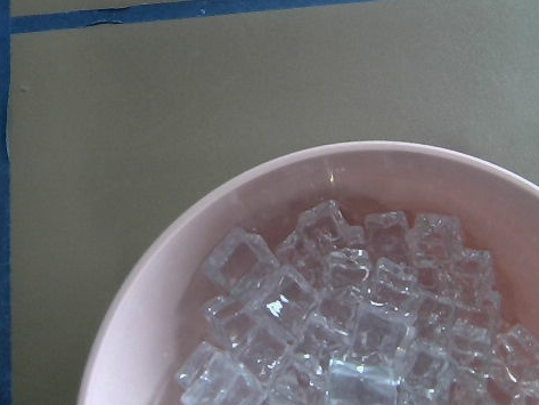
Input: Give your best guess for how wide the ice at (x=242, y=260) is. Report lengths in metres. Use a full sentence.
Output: In reality, the ice at (x=242, y=260) is 0.028 meters wide.
